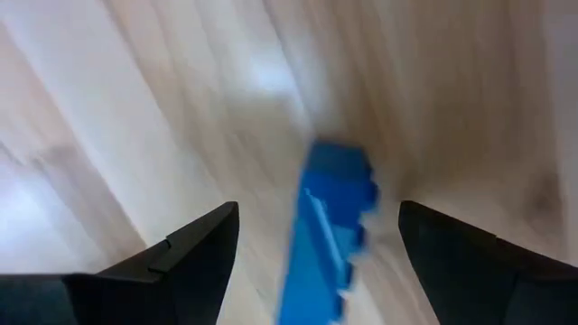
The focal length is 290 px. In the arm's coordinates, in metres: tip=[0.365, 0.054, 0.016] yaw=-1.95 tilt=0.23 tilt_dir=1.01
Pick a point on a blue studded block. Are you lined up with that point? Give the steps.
Blue studded block: pixel (330, 229)
Going straight down, the gripper lands at: (318, 216)
Error right in the picture ≈ 0.005 m
Error up in the picture ≈ 0.000 m
Picture right, in the arm's axes = (cos(yaw), sin(yaw)) = (cos(-1.95), sin(-1.95)) = (-0.370, -0.929)
Picture up, in the arm's axes = (-sin(yaw), cos(yaw)) = (0.929, -0.370)
Move = error right × picture right + error up × picture up = 0.005 × (-0.370, -0.929) + 0.000 × (0.929, -0.370) = (-0.002, -0.005) m
New position = tip + move = (0.365, 0.054) + (-0.002, -0.005) = (0.363, 0.049) m
Distance to move = √((-0.002)² + (-0.005)²) = 0.005 m
Lined up (within 0.02 m)? 0.005 < 0.02, so yes
